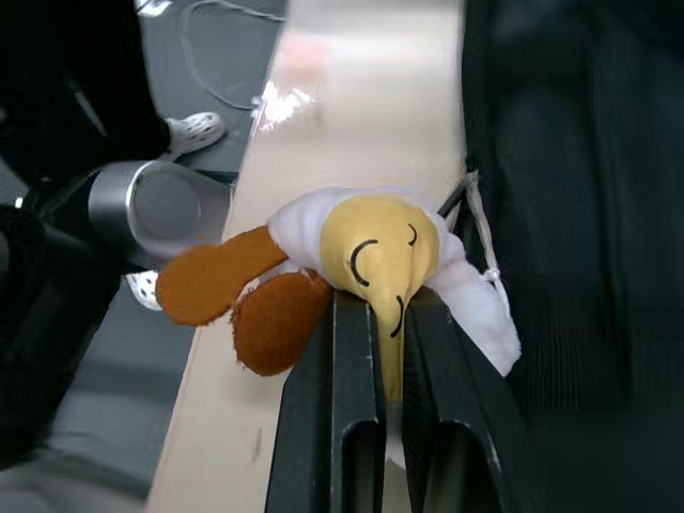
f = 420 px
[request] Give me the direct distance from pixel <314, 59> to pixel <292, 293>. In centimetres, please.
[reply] 18.4 cm
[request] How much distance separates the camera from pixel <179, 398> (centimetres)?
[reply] 15.9 cm
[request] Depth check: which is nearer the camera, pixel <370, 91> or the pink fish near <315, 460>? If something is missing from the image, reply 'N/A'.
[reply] N/A
